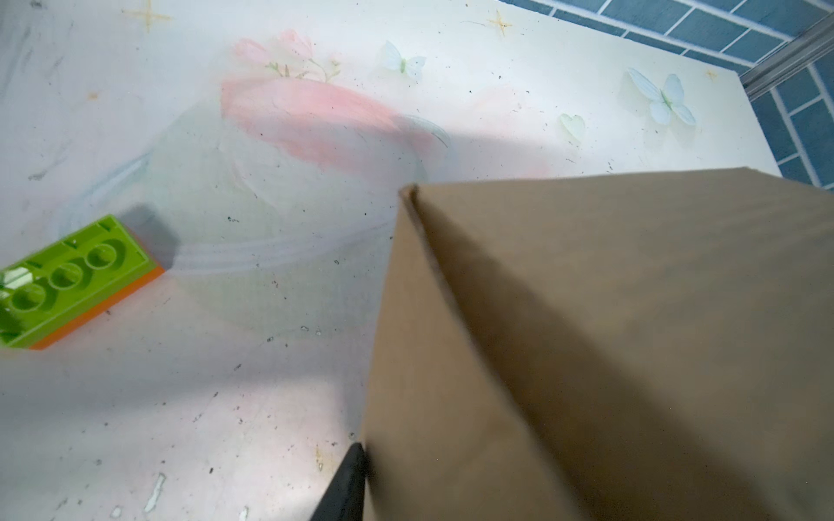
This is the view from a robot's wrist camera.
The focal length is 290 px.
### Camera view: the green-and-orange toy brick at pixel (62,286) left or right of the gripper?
left

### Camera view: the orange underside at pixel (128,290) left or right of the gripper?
left

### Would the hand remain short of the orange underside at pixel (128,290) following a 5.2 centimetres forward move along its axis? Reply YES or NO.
YES

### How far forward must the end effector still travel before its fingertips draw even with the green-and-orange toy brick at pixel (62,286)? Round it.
I'd say 0.07 metres.

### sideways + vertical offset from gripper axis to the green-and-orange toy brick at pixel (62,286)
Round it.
It's 0.17 metres left and 0.02 metres up in the gripper's frame.

